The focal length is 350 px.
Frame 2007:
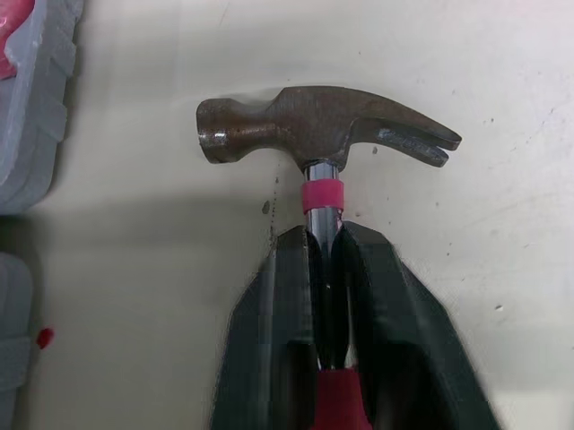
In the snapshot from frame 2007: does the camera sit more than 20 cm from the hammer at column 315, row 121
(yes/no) No.
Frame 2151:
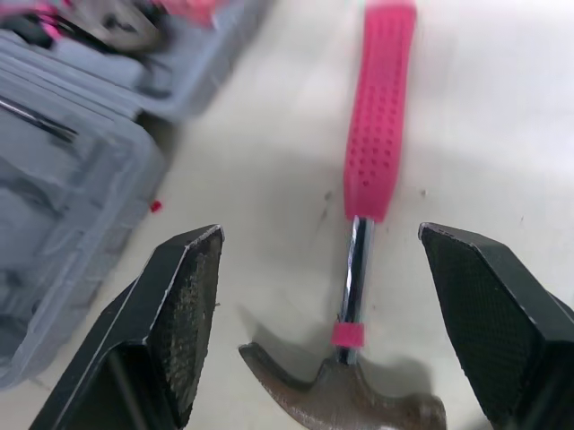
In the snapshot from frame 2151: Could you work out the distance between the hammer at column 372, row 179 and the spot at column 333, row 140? About 2.8 cm.
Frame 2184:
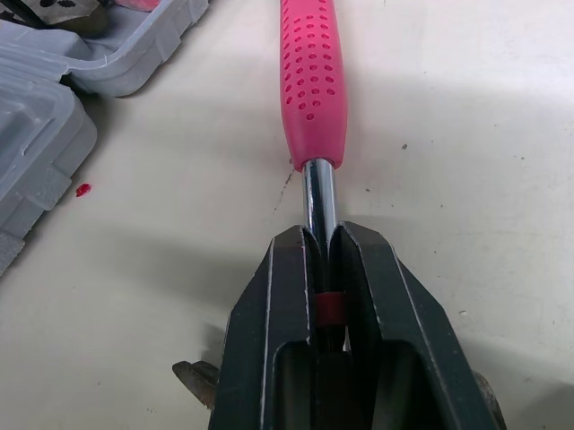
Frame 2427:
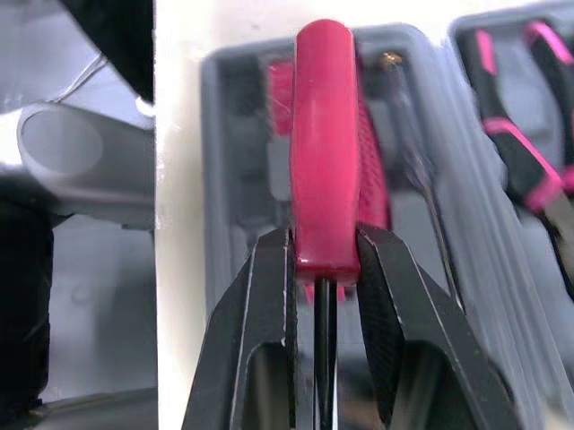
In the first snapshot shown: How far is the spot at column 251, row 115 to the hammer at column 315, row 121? About 2.0 cm.
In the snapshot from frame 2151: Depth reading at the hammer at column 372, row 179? About 14.2 cm.
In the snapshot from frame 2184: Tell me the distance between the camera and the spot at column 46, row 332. About 10.7 cm.
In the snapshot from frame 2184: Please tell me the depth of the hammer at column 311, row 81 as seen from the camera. About 10.9 cm.
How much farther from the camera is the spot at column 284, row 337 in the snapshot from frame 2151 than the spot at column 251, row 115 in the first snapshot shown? 3.2 cm.
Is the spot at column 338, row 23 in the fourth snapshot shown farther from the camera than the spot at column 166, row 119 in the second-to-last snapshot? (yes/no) No.
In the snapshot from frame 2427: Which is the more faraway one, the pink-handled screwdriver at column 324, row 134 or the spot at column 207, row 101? The spot at column 207, row 101.
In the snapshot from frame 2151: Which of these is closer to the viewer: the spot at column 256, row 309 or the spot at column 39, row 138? The spot at column 256, row 309.
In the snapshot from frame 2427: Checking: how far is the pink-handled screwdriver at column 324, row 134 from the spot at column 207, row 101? About 10.3 cm.
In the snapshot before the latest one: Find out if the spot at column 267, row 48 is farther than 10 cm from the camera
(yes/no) Yes.
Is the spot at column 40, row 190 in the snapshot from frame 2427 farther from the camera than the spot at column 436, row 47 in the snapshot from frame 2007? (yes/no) Yes.
